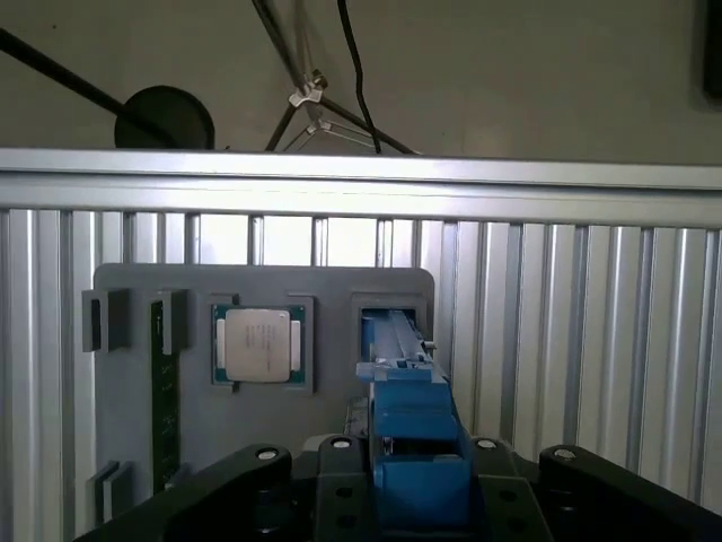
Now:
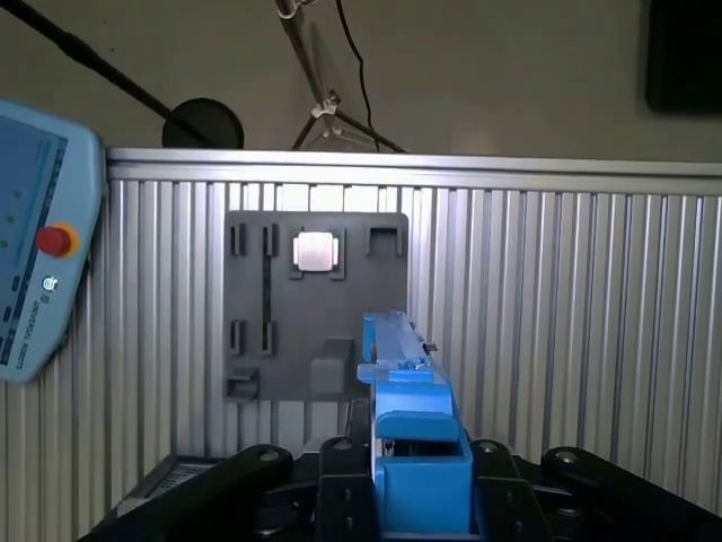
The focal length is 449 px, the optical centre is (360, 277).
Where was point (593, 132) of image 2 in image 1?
[638, 127]
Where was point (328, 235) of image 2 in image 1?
[283, 314]
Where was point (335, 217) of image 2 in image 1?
[297, 276]
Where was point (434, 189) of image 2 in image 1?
[479, 222]
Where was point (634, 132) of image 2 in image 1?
[688, 127]
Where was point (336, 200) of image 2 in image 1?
[296, 243]
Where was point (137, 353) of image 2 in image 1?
out of view
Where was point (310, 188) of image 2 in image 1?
[253, 220]
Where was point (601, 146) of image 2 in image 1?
[648, 144]
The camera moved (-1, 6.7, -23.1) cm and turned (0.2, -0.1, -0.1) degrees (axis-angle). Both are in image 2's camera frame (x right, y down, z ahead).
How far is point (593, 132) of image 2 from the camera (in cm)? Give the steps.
In image 1: (638, 127)
Lens distortion: small
Without the rotation = (638, 127) rotated by (-0.2, 0.1, 0.1) degrees = (639, 129)
Parallax in x = 639 − 593 = 46 px
Pixels from centre = 639 − 360 = 279 px
Depth = (focal length × move right − pixels from centre × move ahead) ÷ parallax = (449 × (-1) − 279 × (-23.1)) ÷ 46 = (-449 − (-6444.9)) ÷ 46 = 5995.9 ÷ 46 = 130.3 cm
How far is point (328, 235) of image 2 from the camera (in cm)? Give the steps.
In image 1: (283, 314)
Lens distortion: small
Without the rotation = (283, 314) rotated by (-0.2, 0.1, 0.1) degrees = (284, 315)
Parallax in y = 315 − 235 = 80 px
Pixels from centre = 315 − 277 = 38 px
Depth = (focal length × move down − pixels from centre × move ahead) ÷ parallax = (449 × 6.7 − 38 × (-23.1)) ÷ 80 = (3008.3 − (-877.8)) ÷ 80 = 3886.1 ÷ 80 = 48.6 cm
